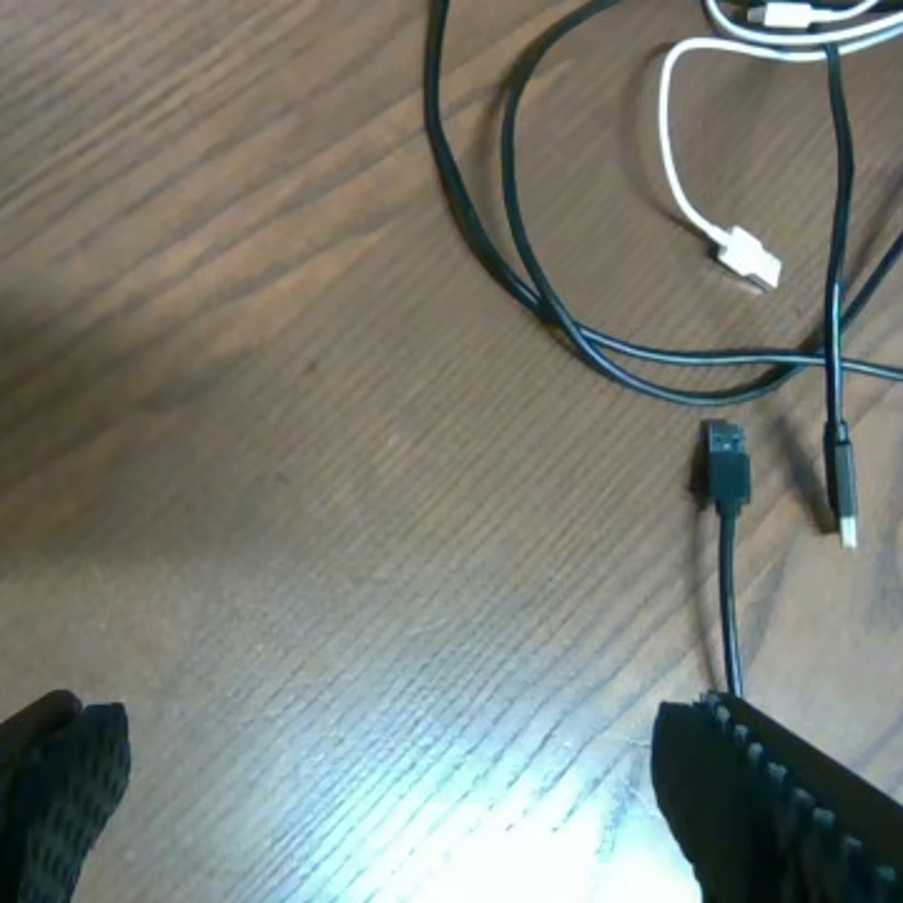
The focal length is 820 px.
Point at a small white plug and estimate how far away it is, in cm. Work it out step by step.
Pixel: (743, 254)
Endpoints: (725, 241), (778, 279)
Size in the image = √((778 − 725)² + (279 − 241)²) = 65 px
Real size ≈ 2.6 cm
Depth = focal length × real size ÷ size in the image = 820 × 2.6 ÷ 65 = 32.8 cm
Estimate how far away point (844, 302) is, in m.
0.32
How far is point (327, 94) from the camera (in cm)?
29.0
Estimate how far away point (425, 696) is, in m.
0.26
